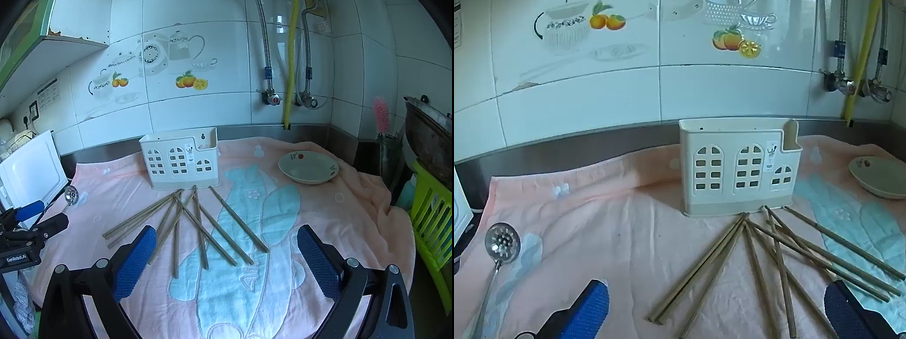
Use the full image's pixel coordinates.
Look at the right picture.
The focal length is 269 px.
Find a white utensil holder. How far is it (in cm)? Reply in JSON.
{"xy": [737, 165], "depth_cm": 38.9}
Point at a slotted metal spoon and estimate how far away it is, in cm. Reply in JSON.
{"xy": [502, 242], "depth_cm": 30.4}
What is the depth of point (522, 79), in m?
0.35
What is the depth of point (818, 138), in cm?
57.3
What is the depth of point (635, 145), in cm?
47.1
